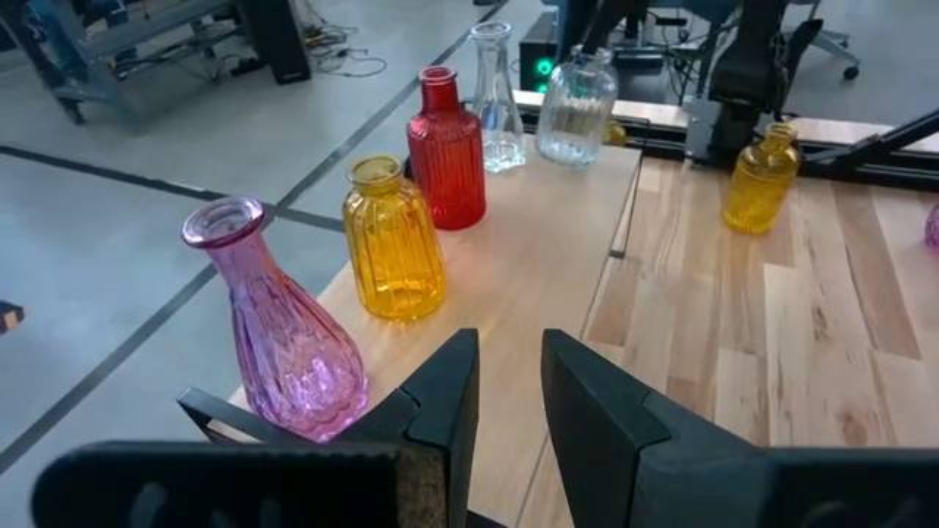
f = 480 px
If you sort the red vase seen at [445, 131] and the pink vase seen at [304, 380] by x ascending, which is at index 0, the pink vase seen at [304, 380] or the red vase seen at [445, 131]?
the pink vase
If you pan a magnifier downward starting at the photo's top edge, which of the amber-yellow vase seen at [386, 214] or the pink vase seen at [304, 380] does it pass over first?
the amber-yellow vase
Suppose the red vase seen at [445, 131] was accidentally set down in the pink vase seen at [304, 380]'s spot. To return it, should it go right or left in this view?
right
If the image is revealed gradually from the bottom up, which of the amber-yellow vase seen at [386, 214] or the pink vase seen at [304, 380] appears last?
the amber-yellow vase
